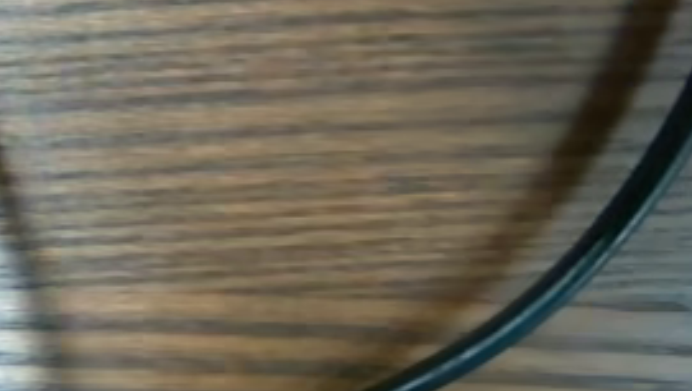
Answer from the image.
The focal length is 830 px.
From where the picture was taken, the spot at (471, 62) is about 83 millimeters away.
From where the picture was taken, the spot at (136, 54) is about 80 millimeters away.
From where the picture was taken, the spot at (320, 328) is about 92 millimeters away.
From where the picture was taken, the spot at (494, 113) is about 85 millimeters away.
From where the picture was taken, the spot at (70, 152) is about 82 millimeters away.
From where the picture was taken, the spot at (210, 172) is about 84 millimeters away.
The distance of the spot at (494, 113) from the spot at (136, 54) is about 36 millimeters.
